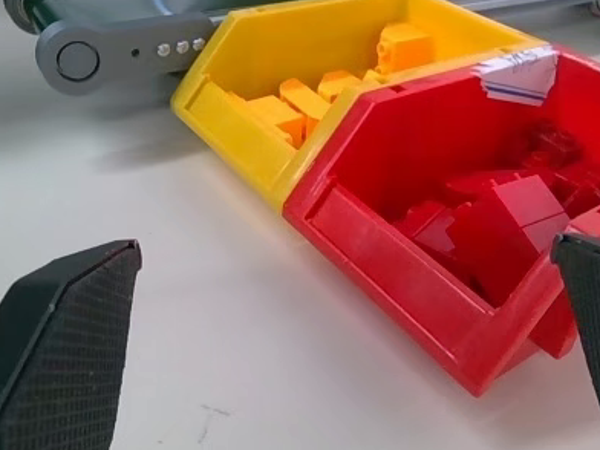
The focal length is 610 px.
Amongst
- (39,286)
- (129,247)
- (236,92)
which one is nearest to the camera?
(39,286)

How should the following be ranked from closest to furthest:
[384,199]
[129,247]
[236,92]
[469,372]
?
[129,247], [469,372], [384,199], [236,92]

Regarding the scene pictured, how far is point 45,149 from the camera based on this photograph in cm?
34.6

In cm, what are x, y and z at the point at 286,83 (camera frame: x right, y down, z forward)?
(-0.8, -8.4, 36.2)

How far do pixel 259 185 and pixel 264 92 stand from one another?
0.10 m

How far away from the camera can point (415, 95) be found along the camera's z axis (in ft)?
0.87

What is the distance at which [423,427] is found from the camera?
0.21m

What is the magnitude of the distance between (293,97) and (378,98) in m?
0.10

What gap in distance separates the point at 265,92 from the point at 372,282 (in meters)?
0.17

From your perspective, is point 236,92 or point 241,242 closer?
point 241,242

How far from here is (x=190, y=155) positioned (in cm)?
34.9

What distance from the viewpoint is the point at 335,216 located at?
0.825ft

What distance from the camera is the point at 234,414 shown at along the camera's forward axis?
211mm

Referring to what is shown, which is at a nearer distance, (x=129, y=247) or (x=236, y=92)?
(x=129, y=247)

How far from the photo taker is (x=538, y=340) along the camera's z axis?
9.01 inches

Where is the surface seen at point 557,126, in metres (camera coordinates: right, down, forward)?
(0.138, -0.053, 0.325)

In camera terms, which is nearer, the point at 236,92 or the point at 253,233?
the point at 253,233

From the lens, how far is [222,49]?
33.4 cm

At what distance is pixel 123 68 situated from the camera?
0.33m

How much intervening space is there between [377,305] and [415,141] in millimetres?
78

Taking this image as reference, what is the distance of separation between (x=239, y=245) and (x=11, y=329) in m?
0.22

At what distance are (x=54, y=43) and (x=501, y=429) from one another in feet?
0.88

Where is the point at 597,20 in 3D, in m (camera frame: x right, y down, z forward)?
(0.303, -0.208, 0.618)
